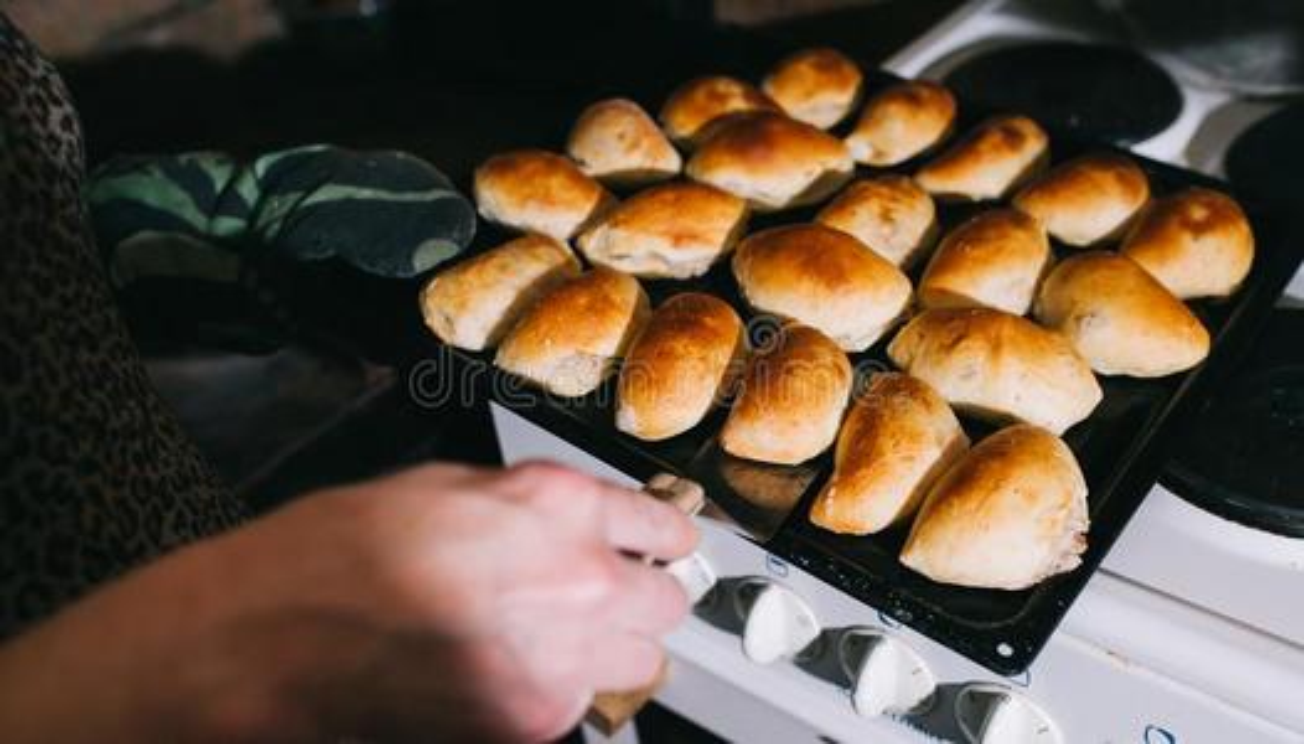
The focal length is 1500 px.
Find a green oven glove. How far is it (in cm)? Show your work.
Pixel: (266, 236)
Edge pixels: (102, 251), (474, 217)
Apparent size = √((474 − 102)² + (251 − 217)²) = 374 px
True size ≈ 22.0 cm
Distance from the camera = focal length × true size / apparent size = 1500 × 22.0 / 374 = 88.2 cm
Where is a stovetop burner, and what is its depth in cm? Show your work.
Pixel: (1074, 88)
Edge pixels: (953, 70), (1181, 105)
Apparent size = √((1181 − 953)² + (105 − 70)²) = 231 px
True size ≈ 14.7 cm
Distance from the camera = focal length × true size / apparent size = 1500 × 14.7 / 231 = 95.5 cm
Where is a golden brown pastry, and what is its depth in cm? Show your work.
Pixel: (997, 368)
Edge pixels: (898, 333), (1099, 400)
Apparent size = √((1099 − 898)² + (400 − 333)²) = 212 px
True size ≈ 10.3 cm
Distance from the camera = focal length × true size / apparent size = 1500 × 10.3 / 212 = 72.9 cm
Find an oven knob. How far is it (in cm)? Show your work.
Pixel: (883, 673)
Edge pixels: (841, 638), (925, 705)
Apparent size = √((925 − 841)² + (705 − 638)²) = 107 px
True size ≈ 5.0 cm
Distance from the camera = focal length × true size / apparent size = 1500 × 5.0 / 107 = 70.1 cm
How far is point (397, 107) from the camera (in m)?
1.244
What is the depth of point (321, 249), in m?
0.839
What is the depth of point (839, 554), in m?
0.679
